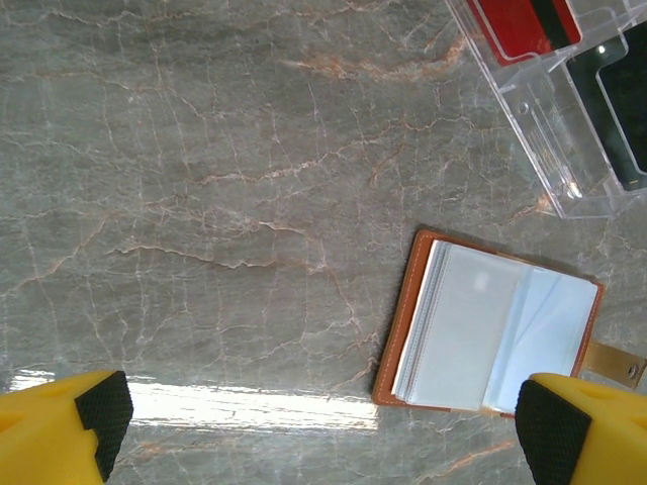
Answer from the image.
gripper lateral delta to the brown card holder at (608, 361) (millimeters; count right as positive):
199
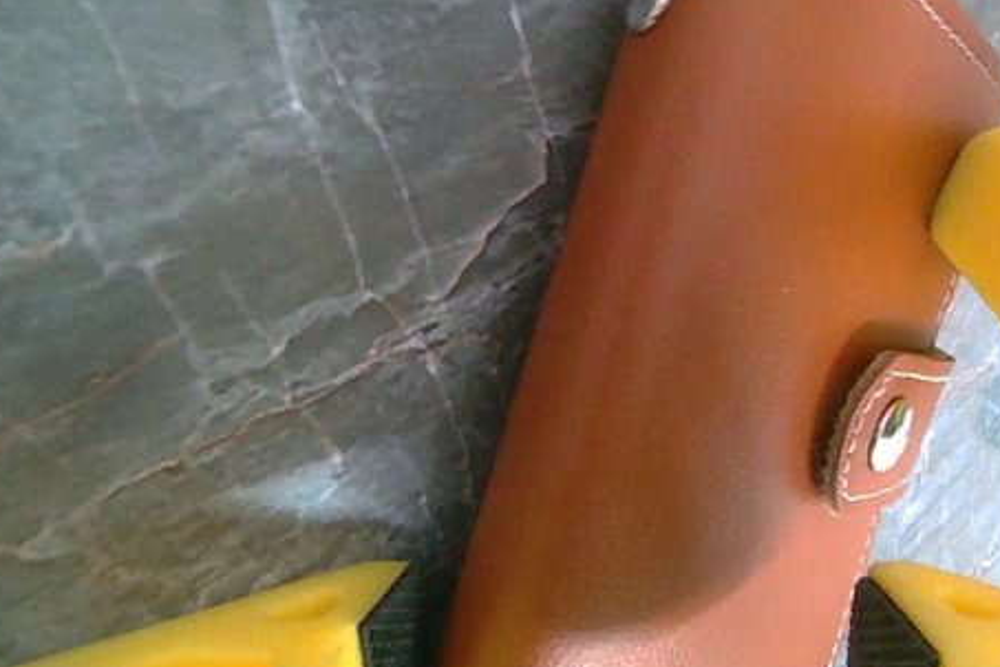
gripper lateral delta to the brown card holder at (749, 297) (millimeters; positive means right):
11
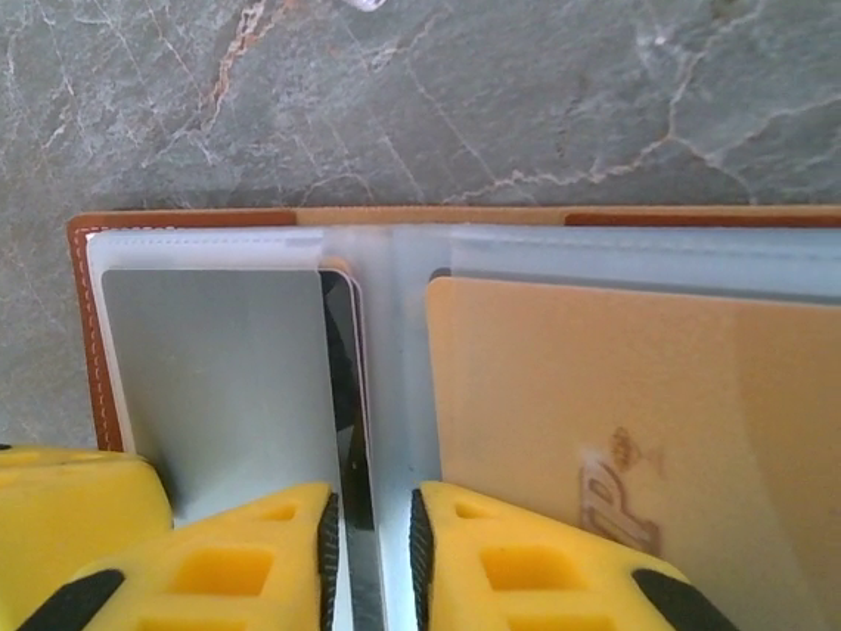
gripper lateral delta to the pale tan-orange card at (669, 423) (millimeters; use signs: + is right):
35
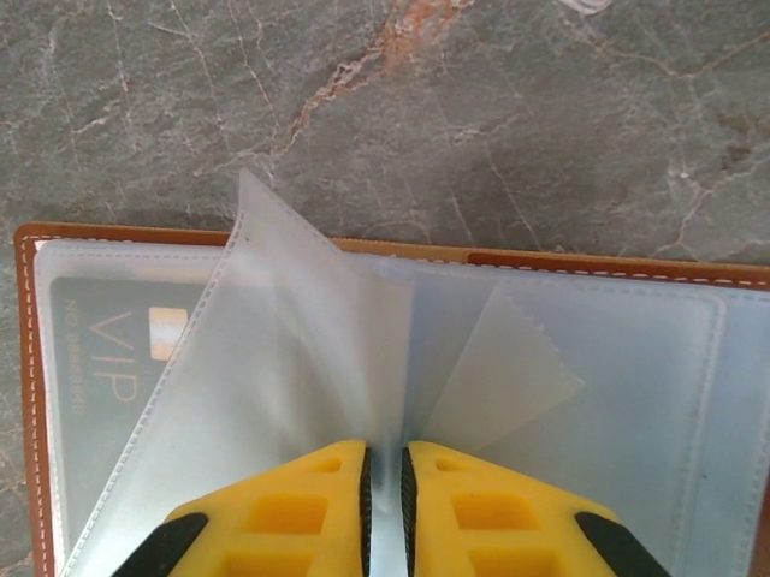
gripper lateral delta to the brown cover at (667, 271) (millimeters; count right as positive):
47
